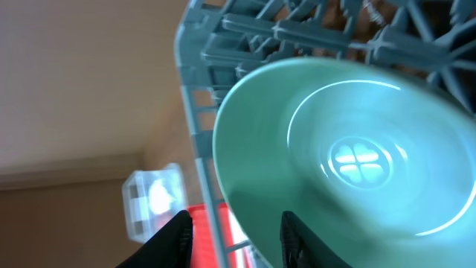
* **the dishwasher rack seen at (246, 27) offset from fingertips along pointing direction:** 7 inches
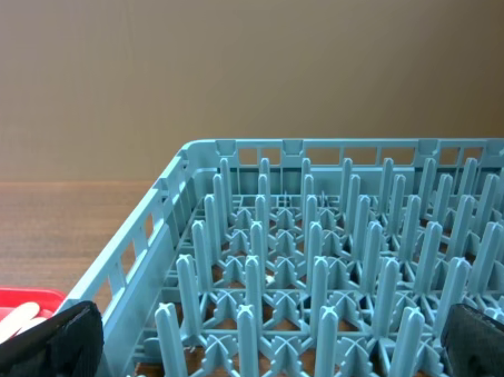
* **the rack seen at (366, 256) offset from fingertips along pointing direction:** 9 inches
